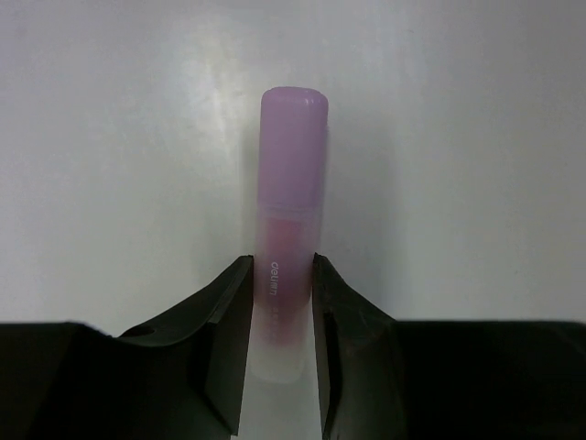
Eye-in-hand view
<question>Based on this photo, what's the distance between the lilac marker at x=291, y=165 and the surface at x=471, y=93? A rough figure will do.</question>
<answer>about 9 centimeters</answer>
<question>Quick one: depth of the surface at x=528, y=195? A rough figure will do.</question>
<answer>about 16 centimeters</answer>
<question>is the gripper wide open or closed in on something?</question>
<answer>it looks closed in on something, with a finger right up against each side of the item.</answer>
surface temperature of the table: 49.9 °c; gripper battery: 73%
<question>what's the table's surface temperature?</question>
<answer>the table's surface temperature is 49.9 °c.</answer>
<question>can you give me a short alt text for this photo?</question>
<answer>a black gripper reaches around a capped, pinkish-purple stick-shaped item on a plain pale surface.</answer>
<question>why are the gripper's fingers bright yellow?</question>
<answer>they aren't yellow, the fingers are black.</answer>
